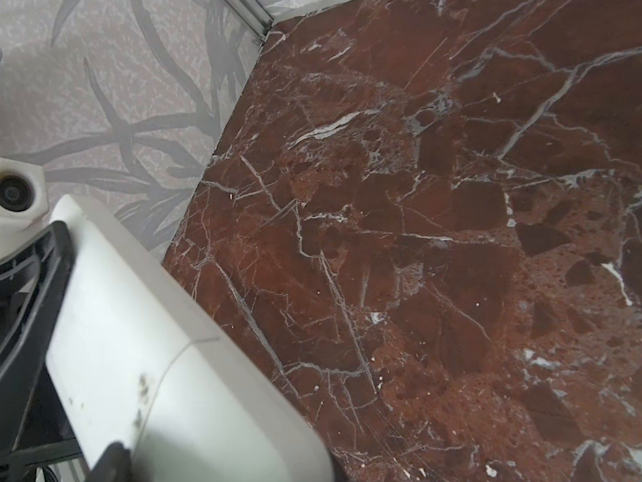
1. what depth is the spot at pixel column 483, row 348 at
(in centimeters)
Roughly 33.4 centimeters from the viewpoint.
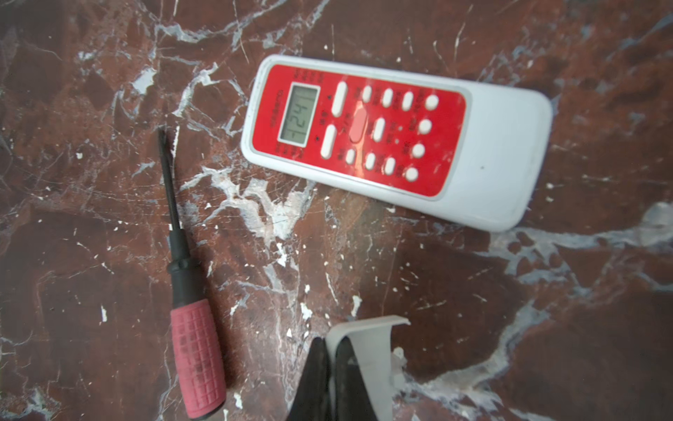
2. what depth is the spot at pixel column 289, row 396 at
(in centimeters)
Roughly 13.2 centimeters from the viewpoint.
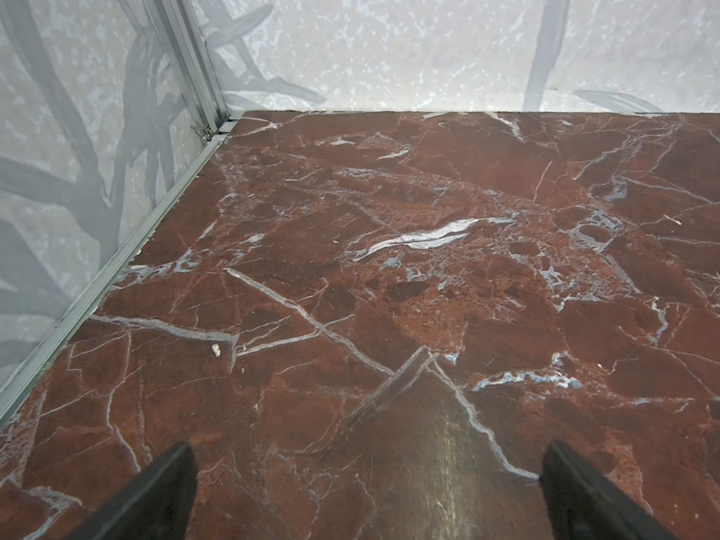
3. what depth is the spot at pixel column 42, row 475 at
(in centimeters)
Roughly 17.8 centimeters from the viewpoint.
